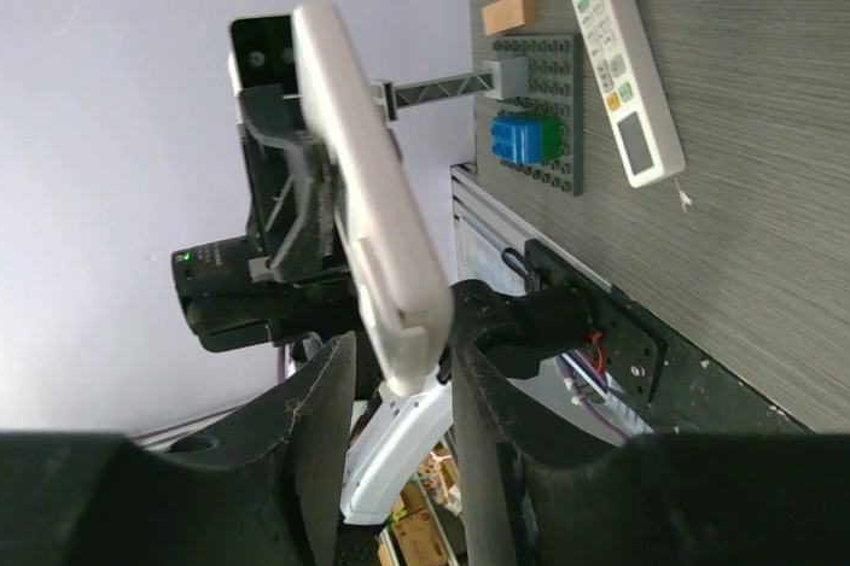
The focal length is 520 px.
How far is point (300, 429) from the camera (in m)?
0.082
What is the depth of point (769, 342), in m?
0.307
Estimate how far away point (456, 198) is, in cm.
72.7
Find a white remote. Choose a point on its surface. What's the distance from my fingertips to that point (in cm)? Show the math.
Where the fingertips would meet: pixel (401, 350), depth ≈ 14.9 cm
White remote: pixel (617, 45), depth ≈ 33.1 cm
Forward = object depth - fingertip depth = 33.1 - 14.9 = 18.2 cm
Right of the fingertips ≈ 13.4 cm
Down from the fingertips ≈ -17.4 cm
Distance = √(forward² + right² + down²) = √(18.2² + 13.4² + (-17.4)²) = 28.5 cm
